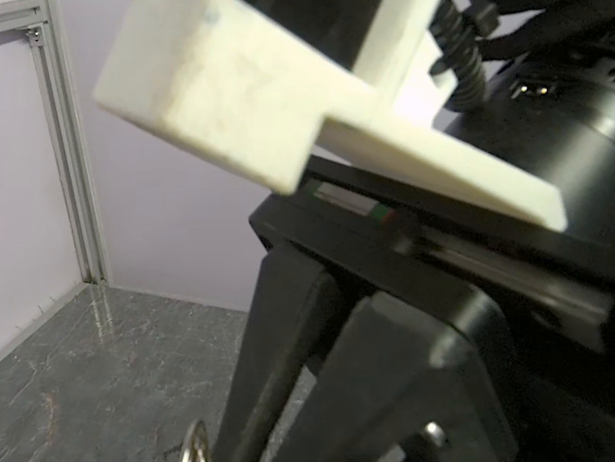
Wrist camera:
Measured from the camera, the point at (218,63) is 2.9 inches away.
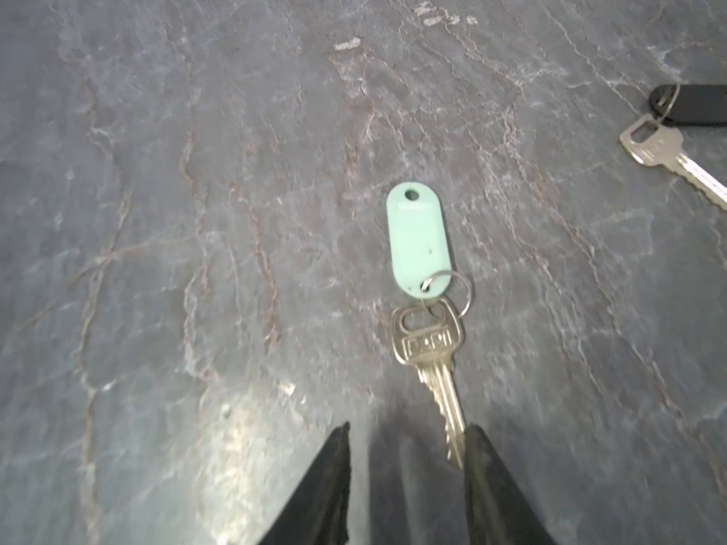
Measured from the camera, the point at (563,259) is 4.8 inches away.
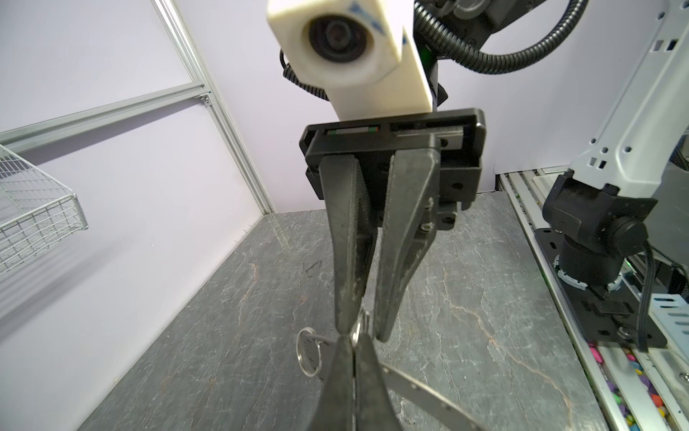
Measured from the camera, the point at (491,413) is 10.3 inches away.
